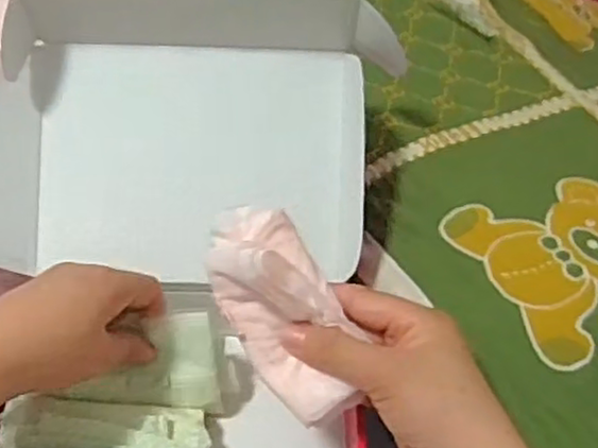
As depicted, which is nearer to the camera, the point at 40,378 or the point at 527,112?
the point at 40,378

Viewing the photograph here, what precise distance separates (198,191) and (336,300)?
154 millimetres

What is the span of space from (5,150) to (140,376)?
0.16m

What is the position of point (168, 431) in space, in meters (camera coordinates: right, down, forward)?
(-0.072, 0.114, 0.400)

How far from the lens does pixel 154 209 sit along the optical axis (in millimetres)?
472

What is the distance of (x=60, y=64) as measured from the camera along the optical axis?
17.82 inches

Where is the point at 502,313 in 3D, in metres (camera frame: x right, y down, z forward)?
(0.111, 0.049, 0.399)

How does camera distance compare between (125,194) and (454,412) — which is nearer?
(454,412)

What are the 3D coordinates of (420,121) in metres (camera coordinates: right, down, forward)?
(0.081, -0.069, 0.495)

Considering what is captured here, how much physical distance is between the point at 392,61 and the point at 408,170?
2.79 inches

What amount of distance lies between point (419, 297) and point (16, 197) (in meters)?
0.25

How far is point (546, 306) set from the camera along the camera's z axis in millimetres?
393

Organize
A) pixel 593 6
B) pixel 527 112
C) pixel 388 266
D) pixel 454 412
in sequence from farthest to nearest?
pixel 593 6 → pixel 527 112 → pixel 388 266 → pixel 454 412

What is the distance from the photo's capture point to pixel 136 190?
0.47 meters

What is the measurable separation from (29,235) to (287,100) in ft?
0.59

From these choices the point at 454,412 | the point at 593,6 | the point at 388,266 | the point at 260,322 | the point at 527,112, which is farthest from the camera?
the point at 593,6

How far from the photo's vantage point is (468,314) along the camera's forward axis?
407mm

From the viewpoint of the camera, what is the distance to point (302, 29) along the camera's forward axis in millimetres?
447

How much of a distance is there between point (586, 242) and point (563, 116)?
11.3cm

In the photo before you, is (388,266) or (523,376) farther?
(388,266)

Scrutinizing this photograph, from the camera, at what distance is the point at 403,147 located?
48.1 centimetres

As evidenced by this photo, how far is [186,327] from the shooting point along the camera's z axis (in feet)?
1.39

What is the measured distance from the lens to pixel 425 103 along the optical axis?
506mm
